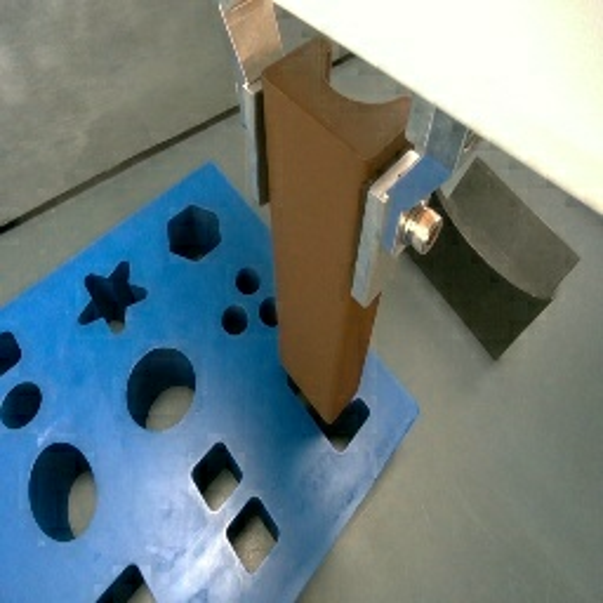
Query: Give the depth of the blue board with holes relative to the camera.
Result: 8.7 inches
